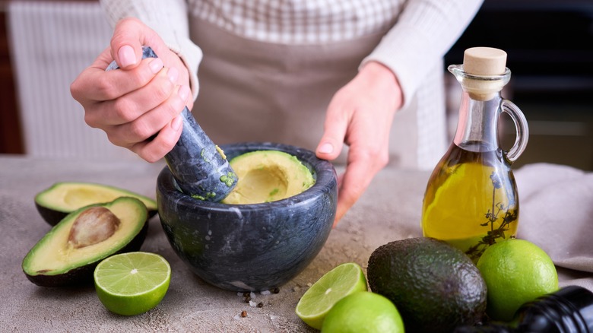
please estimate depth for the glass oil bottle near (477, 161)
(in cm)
Close to 66.8 cm.
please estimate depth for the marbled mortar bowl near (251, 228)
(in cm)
Close to 63.6 cm.
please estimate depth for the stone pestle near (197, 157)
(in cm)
Close to 66.6 cm.
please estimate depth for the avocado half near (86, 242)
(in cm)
Close to 68.9 cm.
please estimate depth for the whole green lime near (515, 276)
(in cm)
Close to 62.0 cm.
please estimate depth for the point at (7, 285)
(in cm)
Close to 70.1 cm.
